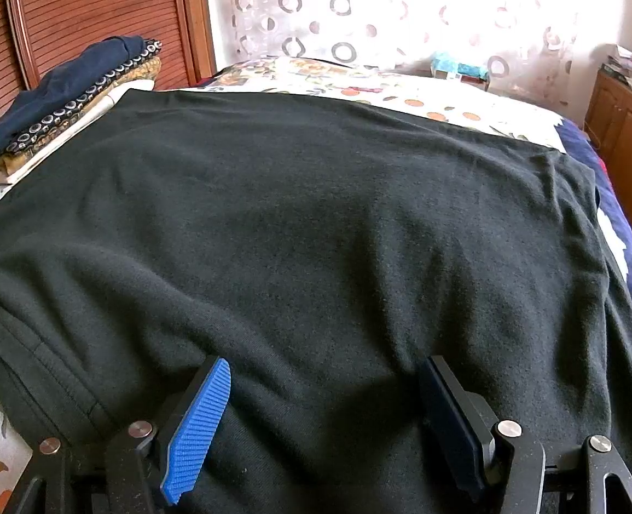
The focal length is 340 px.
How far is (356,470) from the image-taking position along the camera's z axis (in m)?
0.089

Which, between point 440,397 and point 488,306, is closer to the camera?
point 440,397

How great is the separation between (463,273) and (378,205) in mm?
52

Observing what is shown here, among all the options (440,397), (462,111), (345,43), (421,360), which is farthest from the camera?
(345,43)

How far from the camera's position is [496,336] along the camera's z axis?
0.373 ft

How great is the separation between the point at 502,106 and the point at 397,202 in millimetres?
1312

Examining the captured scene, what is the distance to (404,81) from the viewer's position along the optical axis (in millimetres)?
1266

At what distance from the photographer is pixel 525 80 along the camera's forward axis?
1474 mm

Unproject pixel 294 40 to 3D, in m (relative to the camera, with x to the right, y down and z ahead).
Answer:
(-0.139, -1.319, 1.778)

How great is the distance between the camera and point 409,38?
1.584m

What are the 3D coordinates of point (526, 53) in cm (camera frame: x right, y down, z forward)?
(113.3, -113.8, 136.3)

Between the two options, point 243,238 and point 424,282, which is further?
point 243,238

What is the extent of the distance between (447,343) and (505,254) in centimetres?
6.0

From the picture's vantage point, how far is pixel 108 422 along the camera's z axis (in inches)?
3.67

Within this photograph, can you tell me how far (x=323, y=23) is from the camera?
1655mm

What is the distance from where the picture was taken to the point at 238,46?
6.167ft

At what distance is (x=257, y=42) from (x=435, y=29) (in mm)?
1073

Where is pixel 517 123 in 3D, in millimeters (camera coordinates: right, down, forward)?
(729, -501, 1026)

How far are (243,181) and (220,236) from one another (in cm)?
4.4

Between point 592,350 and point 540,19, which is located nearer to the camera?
point 592,350

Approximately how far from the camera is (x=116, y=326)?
0.122 m

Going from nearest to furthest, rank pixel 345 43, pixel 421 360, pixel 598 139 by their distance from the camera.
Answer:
pixel 421 360 < pixel 598 139 < pixel 345 43

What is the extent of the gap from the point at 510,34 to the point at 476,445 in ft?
6.736
